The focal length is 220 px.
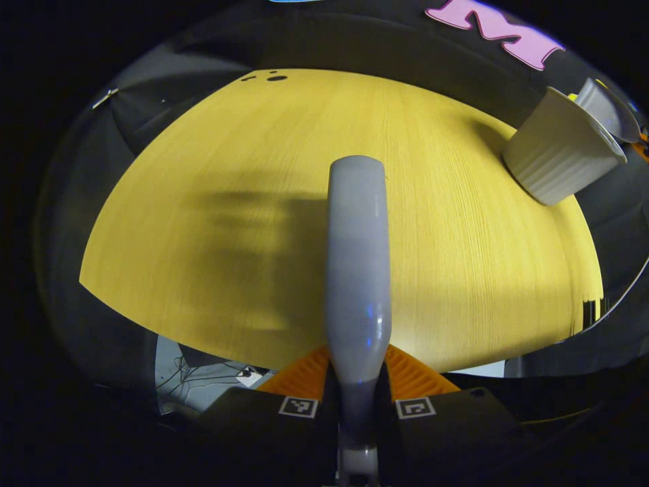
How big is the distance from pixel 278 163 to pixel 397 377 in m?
0.258

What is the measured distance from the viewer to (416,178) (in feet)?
0.785

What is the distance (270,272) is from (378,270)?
0.390ft

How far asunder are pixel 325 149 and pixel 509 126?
0.537 m

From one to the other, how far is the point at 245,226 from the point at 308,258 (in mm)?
74

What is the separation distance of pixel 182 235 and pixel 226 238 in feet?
0.199

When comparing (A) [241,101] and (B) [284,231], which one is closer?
(B) [284,231]

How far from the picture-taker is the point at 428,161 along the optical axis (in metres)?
0.252

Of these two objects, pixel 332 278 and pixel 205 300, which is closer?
pixel 332 278

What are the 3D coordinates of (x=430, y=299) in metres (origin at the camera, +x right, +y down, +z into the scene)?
(0.100, 0.062, 0.183)

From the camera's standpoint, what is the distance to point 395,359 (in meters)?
0.098

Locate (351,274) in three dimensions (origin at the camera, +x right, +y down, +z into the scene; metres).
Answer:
(0.012, 0.016, 0.097)

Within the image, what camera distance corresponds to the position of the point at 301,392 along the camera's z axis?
0.242ft

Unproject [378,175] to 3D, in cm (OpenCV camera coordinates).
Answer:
(3.1, -4.5, 11.8)

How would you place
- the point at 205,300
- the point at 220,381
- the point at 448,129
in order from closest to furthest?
1. the point at 205,300
2. the point at 448,129
3. the point at 220,381

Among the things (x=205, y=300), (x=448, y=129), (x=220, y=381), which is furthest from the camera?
(x=220, y=381)

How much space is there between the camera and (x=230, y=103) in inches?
12.25

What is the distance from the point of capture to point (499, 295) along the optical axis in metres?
0.182

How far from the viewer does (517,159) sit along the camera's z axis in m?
0.232

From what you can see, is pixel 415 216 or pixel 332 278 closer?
pixel 332 278

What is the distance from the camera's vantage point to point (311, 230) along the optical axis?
0.206 meters

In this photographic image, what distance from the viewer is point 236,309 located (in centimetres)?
17.6

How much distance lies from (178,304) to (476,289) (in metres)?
0.313
